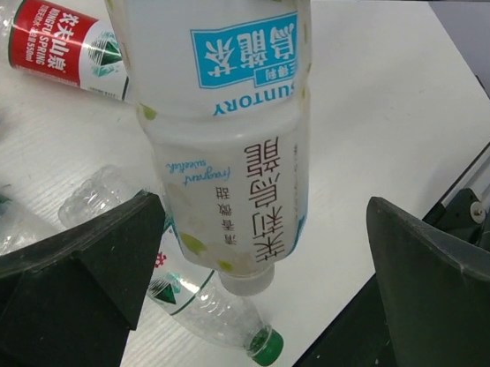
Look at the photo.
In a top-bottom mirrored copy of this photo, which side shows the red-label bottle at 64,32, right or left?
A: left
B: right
A

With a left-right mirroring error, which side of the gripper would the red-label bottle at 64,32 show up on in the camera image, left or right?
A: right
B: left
A

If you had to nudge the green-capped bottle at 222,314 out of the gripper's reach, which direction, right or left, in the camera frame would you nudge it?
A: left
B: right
A

